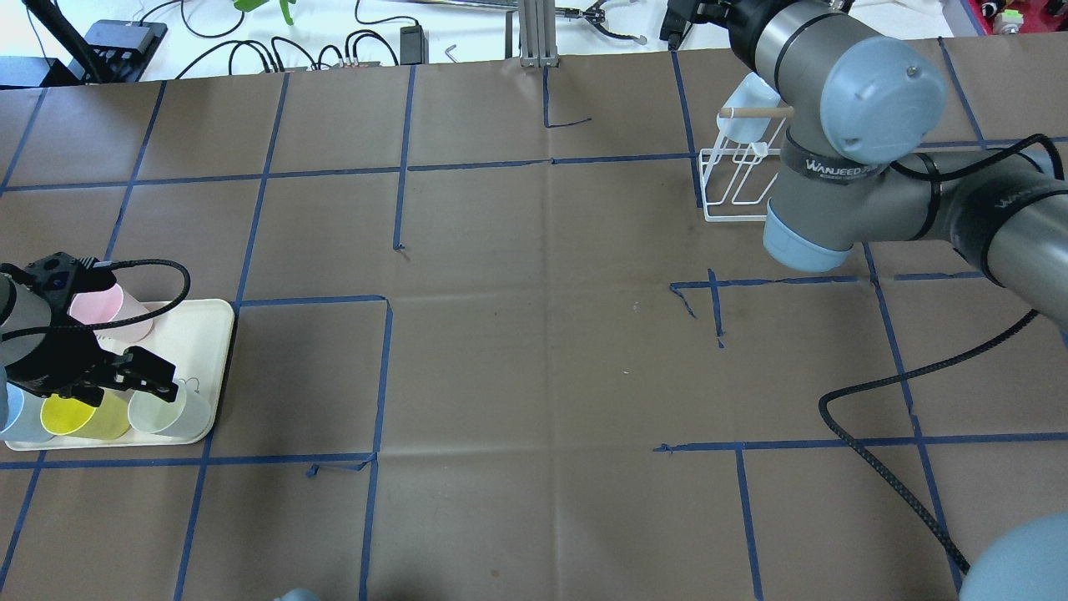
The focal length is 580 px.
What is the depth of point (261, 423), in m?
0.826
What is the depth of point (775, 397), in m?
0.798
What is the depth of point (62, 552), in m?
0.770
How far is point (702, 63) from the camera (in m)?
1.050
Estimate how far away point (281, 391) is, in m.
0.842
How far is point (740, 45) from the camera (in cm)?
52.6
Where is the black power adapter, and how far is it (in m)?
(414, 46), 1.202 m
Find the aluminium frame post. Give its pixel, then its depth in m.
(537, 18), 0.975 m
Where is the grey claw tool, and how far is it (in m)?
(595, 14), 1.214 m
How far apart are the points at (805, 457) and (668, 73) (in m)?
0.681
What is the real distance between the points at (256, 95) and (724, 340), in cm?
94.1
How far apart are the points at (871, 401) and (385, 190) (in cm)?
80.1
